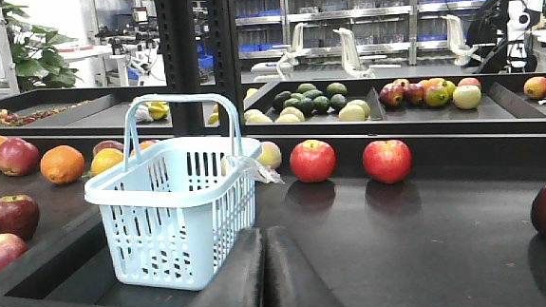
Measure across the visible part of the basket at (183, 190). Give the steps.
Actual size ≈ 26.1 cm
Edges: (87, 183), (253, 196)
Size in the image = √((253 - 87)² + (196 - 183)²) = 167 px
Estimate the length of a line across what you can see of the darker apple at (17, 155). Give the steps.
Actual size ≈ 9.5 cm
Edges: (17, 138), (17, 175)
Size in the image = 175 - 138 = 37 px
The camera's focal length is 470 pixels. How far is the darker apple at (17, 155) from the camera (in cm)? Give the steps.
Depth = focal length × actual size / size in the image = 470 × 9.5 / 37 = 120.7 cm
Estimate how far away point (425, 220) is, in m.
0.80
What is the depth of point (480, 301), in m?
0.58
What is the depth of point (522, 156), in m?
1.00
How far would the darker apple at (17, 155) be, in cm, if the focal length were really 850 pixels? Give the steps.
Depth = focal length × actual size / size in the image = 850 × 9.5 / 37 = 218.2 cm
